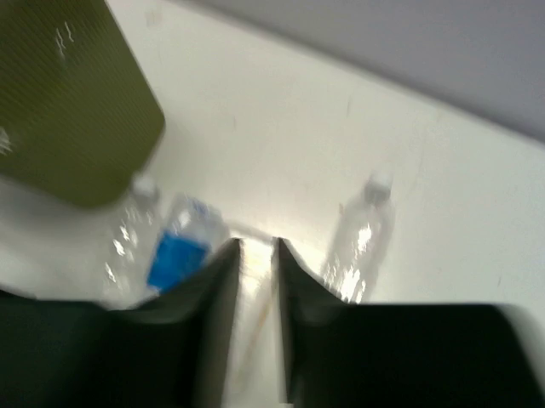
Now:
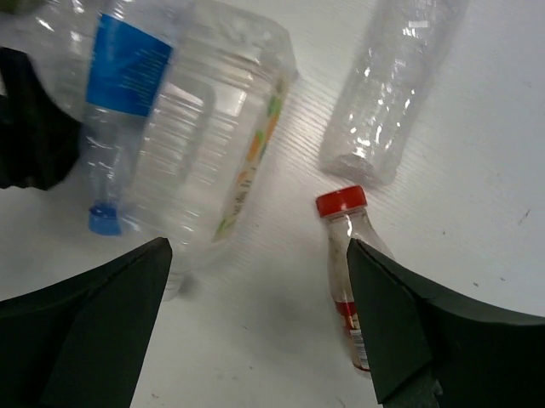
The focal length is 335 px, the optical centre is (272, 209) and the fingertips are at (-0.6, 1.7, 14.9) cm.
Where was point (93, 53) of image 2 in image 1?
[154, 258]
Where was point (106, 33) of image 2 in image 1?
[167, 247]
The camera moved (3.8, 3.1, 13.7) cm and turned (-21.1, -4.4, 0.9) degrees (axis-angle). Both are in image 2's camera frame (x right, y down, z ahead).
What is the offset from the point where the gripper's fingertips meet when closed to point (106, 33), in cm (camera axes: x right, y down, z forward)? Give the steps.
Match in image 1: (167, 247)
Lens distortion: small
Corrected for the turn = (167, 247) rotated by (21.1, 4.4, -0.9) degrees = (192, 124)
Disparity in y = 124 - 33 = 91 px
Pixels from centre = 124 - 209 = -85 px
Depth = (focal length · move down - pixels from centre · move ahead) / disparity = (335 · 3.1 - (-85) · 13.7) / 91 = (1038.5 - (-1164.5)) / 91 = 2203 / 91 = 24.2 cm
Right of the camera ≈ -12.2 cm
Down from the camera ≈ -12.9 cm
Offset = (right, down, depth) - fingertips = (-12.2, -12.9, 24.2) - (-0.6, 1.7, 14.9) = (-11.6, -14.6, 9.3) cm
Between the fingers? no
